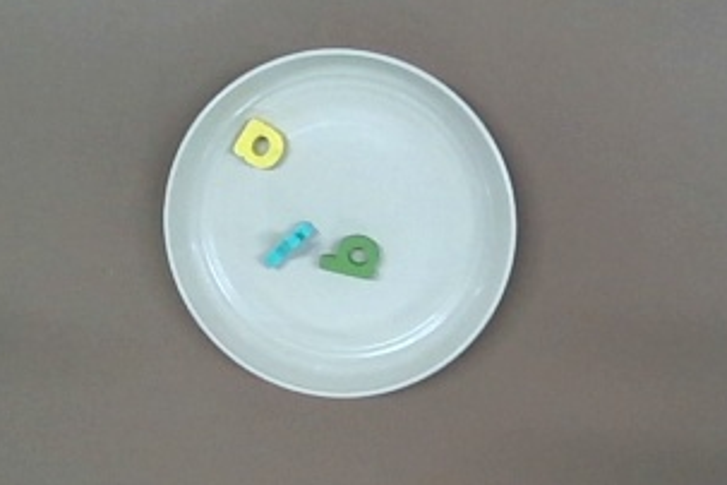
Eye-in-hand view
Question: The plate at <385, 154>: how wide? Tell me briefly.
Answer: I'd say 19.8cm.

